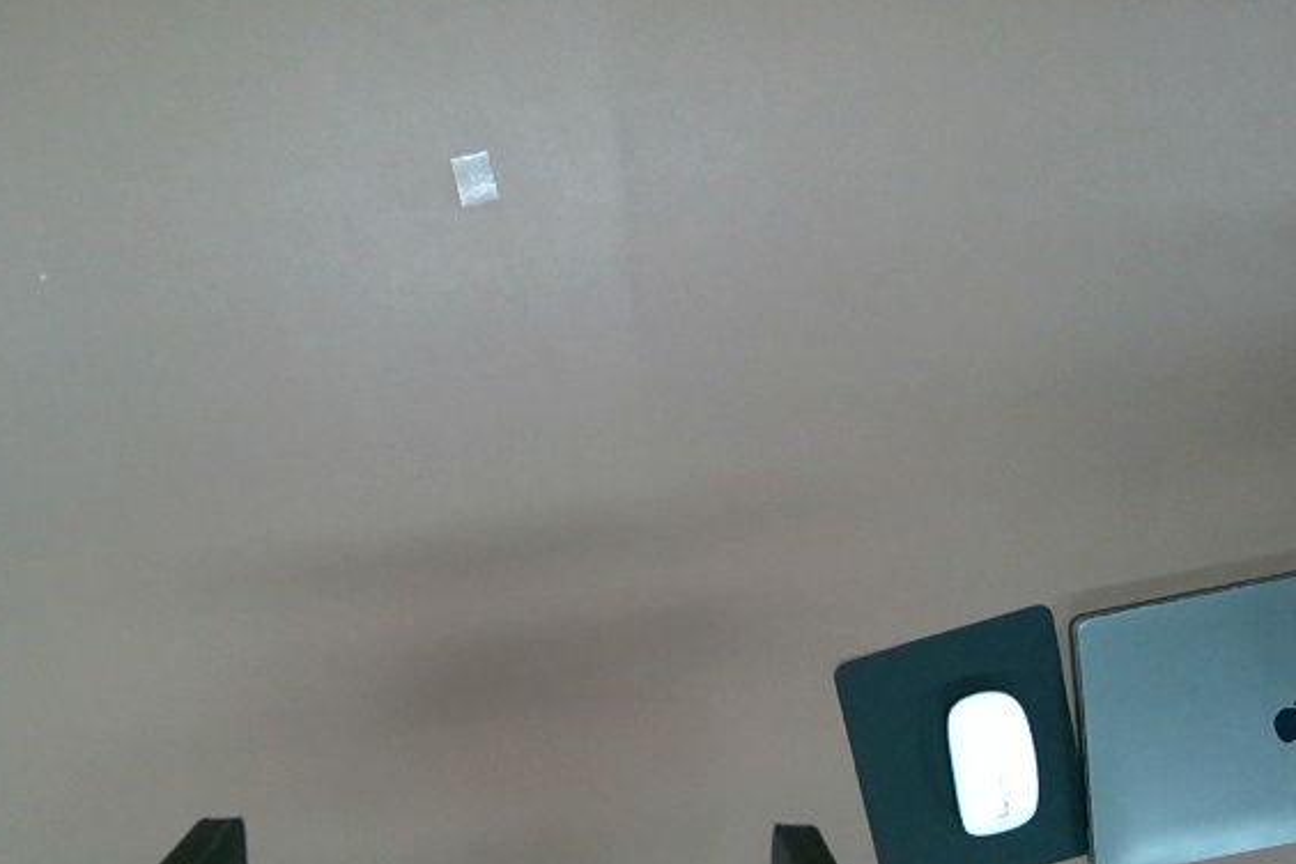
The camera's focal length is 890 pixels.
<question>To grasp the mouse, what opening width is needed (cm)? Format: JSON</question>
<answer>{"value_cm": 6.1}</answer>
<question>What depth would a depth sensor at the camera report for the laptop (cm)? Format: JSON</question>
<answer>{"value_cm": 63.6}</answer>
